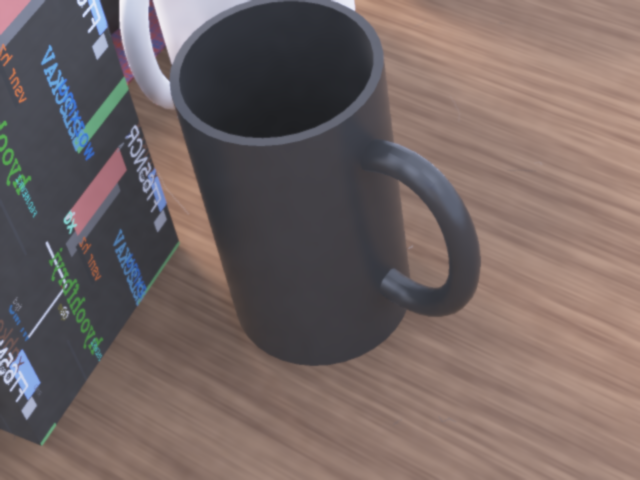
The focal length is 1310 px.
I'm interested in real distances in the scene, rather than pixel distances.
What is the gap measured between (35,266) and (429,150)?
6.81 inches

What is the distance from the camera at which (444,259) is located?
18.98 inches

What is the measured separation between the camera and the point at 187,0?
0.49m

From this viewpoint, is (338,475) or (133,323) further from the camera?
(133,323)

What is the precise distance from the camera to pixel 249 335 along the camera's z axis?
1.534ft

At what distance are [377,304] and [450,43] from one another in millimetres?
156

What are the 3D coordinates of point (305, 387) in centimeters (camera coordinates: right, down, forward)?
(-0.5, 5.1, 45.4)

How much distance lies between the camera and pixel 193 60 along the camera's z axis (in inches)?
16.01

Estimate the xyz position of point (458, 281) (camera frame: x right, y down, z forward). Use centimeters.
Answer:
(4.3, 1.3, 40.5)

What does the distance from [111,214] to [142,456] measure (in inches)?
3.29

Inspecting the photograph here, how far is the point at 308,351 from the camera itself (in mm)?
453

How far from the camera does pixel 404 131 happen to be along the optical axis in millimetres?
525

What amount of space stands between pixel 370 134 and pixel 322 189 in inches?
0.86

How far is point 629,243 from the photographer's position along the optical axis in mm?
476

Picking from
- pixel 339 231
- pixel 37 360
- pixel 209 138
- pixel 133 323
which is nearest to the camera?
pixel 209 138

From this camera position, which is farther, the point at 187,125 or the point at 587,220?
the point at 587,220

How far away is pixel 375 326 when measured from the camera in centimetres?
45.3
